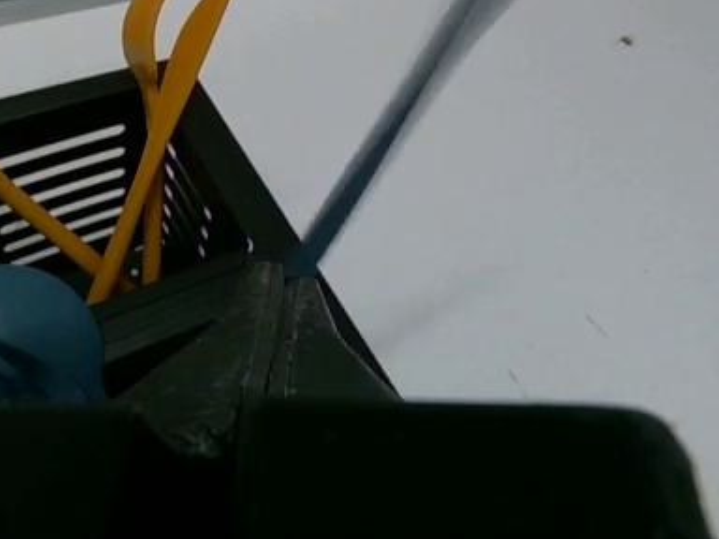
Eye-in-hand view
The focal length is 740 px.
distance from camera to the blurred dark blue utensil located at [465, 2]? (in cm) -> 53.8 centimetres
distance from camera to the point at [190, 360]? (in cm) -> 9.8 centimetres
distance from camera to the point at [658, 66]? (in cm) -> 55.4 centimetres
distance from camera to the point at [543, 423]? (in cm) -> 3.5 centimetres
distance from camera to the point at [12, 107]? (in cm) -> 23.0 centimetres
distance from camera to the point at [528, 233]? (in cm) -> 43.3 centimetres
